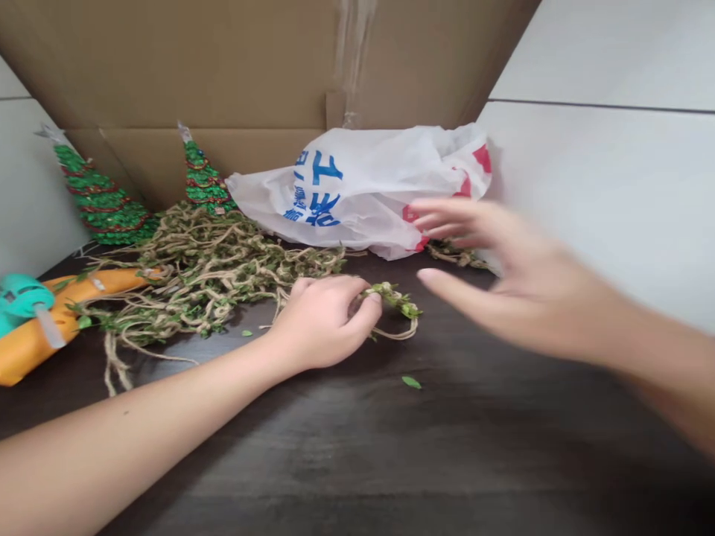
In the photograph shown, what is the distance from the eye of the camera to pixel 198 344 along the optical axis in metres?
0.216

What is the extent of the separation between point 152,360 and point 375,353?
21.8 centimetres

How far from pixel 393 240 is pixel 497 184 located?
0.522 ft

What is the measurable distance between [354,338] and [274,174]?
240 millimetres

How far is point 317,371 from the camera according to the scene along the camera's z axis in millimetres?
214

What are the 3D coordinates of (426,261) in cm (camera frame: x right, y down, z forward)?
(10.2, -1.4, 39.1)

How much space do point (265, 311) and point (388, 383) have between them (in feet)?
0.516

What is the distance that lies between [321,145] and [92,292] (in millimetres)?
330

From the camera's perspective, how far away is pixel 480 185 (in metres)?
0.304

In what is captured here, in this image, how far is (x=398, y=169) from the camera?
9.10 inches

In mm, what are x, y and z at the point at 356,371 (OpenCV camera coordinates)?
(-2, 126, 222)

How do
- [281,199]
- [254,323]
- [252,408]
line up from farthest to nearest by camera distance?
[281,199], [254,323], [252,408]

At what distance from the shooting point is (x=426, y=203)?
0.166m

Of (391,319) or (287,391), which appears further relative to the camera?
(391,319)

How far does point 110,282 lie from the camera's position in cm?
22.6

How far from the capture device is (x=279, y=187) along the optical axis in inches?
10.88

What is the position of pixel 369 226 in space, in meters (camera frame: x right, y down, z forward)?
(0.013, -0.074, 0.326)

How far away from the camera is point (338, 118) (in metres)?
0.347

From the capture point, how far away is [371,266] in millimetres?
362

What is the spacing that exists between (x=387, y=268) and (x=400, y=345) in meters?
0.154

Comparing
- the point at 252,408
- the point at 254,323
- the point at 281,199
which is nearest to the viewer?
the point at 252,408

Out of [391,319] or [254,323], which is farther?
[391,319]
